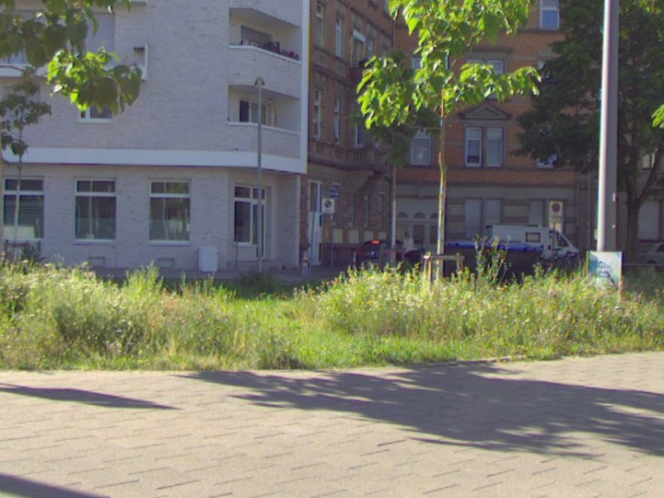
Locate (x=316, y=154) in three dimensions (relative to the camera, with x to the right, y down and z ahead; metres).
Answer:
(-0.70, -3.86, 38.84)

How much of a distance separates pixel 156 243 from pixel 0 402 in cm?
2779

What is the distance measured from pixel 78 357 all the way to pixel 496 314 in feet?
19.0

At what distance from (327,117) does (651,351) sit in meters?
29.6

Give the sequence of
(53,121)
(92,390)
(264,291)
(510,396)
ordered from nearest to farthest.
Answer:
1. (92,390)
2. (510,396)
3. (264,291)
4. (53,121)

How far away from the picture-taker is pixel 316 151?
38904mm

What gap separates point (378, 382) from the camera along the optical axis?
8.41m

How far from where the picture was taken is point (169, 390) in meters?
7.57

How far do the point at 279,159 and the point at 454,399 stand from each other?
2819 cm

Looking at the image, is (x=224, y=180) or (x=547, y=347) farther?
(x=224, y=180)

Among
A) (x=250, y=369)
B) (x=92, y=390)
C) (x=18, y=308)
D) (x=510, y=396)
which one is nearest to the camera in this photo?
(x=92, y=390)

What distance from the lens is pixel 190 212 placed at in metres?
34.4

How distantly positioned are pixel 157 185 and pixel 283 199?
5.78 m

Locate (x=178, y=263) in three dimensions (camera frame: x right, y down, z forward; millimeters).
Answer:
(-5854, 549, 34299)

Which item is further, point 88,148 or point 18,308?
point 88,148

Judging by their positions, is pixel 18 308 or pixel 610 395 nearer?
pixel 610 395

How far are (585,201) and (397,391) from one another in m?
45.3

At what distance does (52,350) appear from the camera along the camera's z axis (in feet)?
30.7

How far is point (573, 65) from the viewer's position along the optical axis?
33.3m

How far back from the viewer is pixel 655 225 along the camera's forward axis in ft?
170

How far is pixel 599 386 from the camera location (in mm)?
9023

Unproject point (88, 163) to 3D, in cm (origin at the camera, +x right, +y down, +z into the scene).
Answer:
(-921, -311, 3391)

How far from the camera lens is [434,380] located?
28.8 feet
